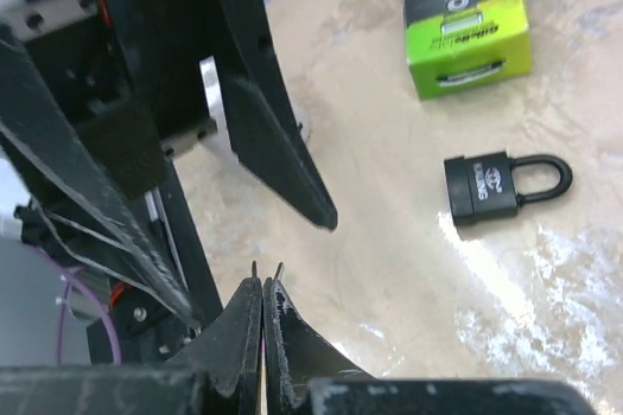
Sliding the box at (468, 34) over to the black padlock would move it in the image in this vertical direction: down.
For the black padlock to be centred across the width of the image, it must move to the left.
